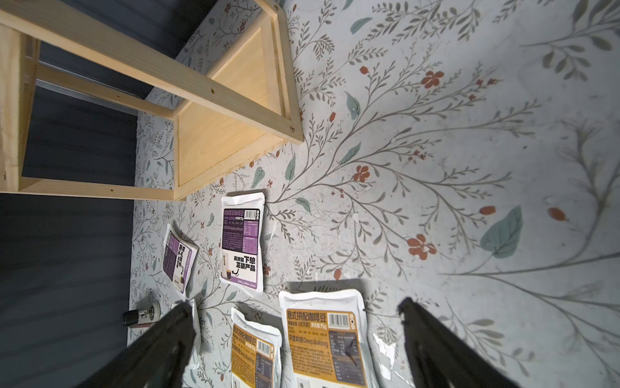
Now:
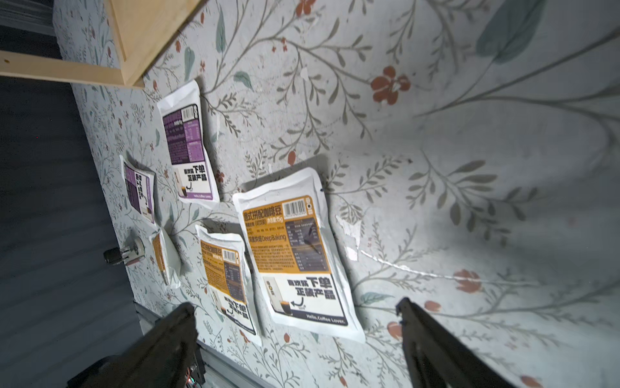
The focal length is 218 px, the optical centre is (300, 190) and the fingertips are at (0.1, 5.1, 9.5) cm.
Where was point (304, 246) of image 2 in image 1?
[345, 357]
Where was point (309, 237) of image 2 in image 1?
[350, 349]
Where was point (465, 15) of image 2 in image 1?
[472, 221]
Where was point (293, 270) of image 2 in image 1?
[330, 378]
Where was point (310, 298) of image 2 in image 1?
out of view
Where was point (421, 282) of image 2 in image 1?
out of view
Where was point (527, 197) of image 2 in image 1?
[527, 358]
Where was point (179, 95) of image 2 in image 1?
[244, 198]
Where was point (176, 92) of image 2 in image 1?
[243, 195]
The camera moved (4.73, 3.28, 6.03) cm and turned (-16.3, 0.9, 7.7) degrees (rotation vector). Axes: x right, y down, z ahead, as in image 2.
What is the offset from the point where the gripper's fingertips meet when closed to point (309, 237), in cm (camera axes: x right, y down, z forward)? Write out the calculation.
In image 1: (350, 349)
Lens distortion: small
Without the rotation = (350, 349) rotated by (16.3, -0.9, -7.7) degrees = (354, 262)
Disparity in x = 354 − 309 = 45 px
Pixels from centre = 354 − 300 = 54 px
Depth = (focal length × move right − pixels from centre × move ahead) / disparity = (218 × 4.73 − 54 × 6.03) / 45 = (1031.14 − 325.62) / 45 = 705.52 / 45 = 15.7 cm
Right of the camera ≈ 0.7 cm
Down from the camera ≈ 3.2 cm
From the fingertips = (right, down, depth) − fingertips = (0.7, 3.2, 15.7) − (0.1, 5.1, 9.5) = (0.6, -1.9, 6.2) cm
Between the fingers? no
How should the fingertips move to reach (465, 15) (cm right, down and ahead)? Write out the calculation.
In image 1: (472, 221)
Lens distortion: small, but non-square pixels can throw off triangulation
Depth by eye ≈ 9.8 cm
Right of the camera ≈ 7.5 cm
Down from the camera ≈ -7.4 cm
From the fingertips = (right, down, depth) − fingertips = (7.5, -7.4, 9.8) − (0.1, 5.1, 9.5) = (7.4, -12.5, 0.3) cm
Between the fingers? no
